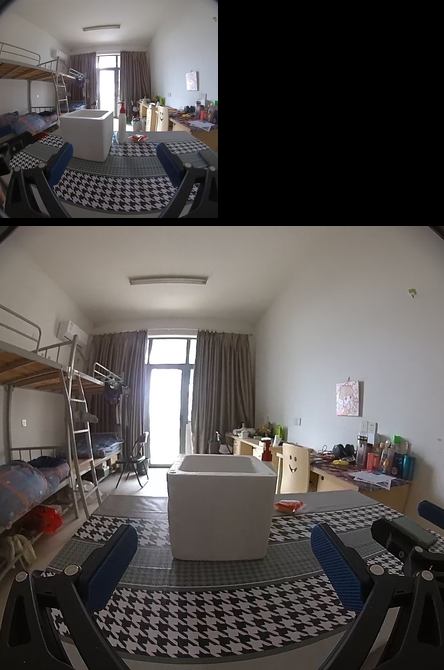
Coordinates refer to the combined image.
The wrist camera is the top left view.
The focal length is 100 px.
How much distance separates the camera from the surface at <121, 61>? Tell me briefly.
Answer:
Its depth is about 12.4 feet.
How far away does the surface at <133, 62> sit from the point where this was shot? Tell me briefly.
Answer:
About 12.2 feet from the camera.
camera to the surface at <30, 129> distance pls
Tell me briefly.
Answer:
Somewhere near 3.5 feet.
Please estimate how far the surface at <147, 192> lies from the surface at <48, 99>. Tell me briefly.
Answer:
Just about 11.8 feet.
Give the range difference of the surface at <48, 99> relative to the surface at <163, 54>. Tell me briefly.
Answer:
The surface at <48, 99> sits 2.6 feet further back.
What's the camera depth reading for the surface at <156, 124>? Tell me briefly.
Answer:
Estimated at 4.9 feet.
Report the depth value at the surface at <147, 192>. Tell me briefly.
Answer:
The depth is 0.6 feet.
Could you tell me how far apart the surface at <121, 61> and the surface at <163, 54> really are? Tell me briefly.
Answer:
That's roughly 6.1 feet.
